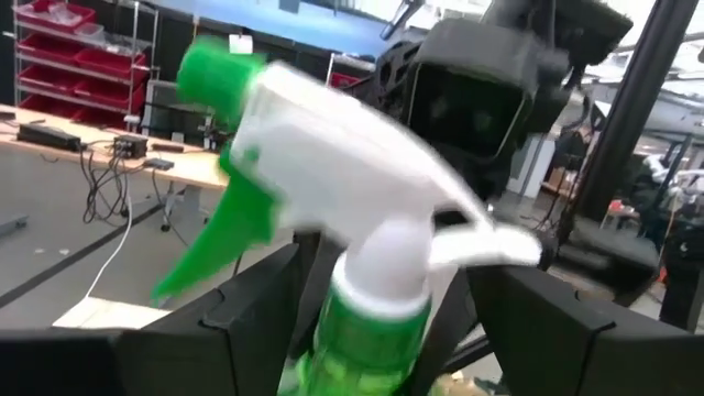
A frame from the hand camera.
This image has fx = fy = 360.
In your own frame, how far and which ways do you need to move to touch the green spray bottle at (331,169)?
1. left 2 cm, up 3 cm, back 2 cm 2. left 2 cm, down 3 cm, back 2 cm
1

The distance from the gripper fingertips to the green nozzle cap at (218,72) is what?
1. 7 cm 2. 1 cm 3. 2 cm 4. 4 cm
1

